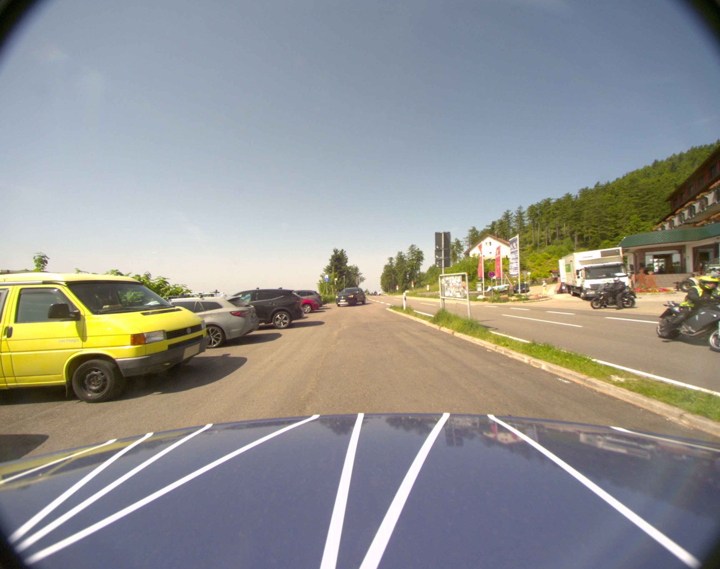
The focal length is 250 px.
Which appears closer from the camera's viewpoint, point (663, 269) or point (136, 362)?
point (136, 362)

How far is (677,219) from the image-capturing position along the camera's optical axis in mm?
32841

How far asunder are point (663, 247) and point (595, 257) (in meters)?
17.4

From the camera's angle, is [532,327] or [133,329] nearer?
[133,329]

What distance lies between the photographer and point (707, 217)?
26861 millimetres

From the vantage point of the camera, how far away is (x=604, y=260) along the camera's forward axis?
1868 centimetres

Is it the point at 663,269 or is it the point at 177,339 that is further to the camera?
the point at 663,269

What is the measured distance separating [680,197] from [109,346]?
62509 mm

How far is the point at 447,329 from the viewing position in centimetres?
846

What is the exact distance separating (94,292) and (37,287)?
590mm

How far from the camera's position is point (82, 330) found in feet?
11.9

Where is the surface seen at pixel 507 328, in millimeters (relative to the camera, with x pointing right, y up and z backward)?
(5319, -1507, -9191)

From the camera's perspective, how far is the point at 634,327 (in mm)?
9091

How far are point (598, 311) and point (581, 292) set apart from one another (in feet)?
22.4

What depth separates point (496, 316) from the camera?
12.8 m

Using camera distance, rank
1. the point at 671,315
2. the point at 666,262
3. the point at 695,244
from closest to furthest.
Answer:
the point at 671,315 → the point at 695,244 → the point at 666,262

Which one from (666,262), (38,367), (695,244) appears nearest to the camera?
(38,367)

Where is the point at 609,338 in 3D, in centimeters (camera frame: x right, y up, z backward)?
(712, -146, -726)

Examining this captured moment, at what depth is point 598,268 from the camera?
17711mm

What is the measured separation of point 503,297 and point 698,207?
25.5 metres

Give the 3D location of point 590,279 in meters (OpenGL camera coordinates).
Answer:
(16.21, 0.56, -17.91)

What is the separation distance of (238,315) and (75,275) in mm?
6212

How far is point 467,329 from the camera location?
7.30m
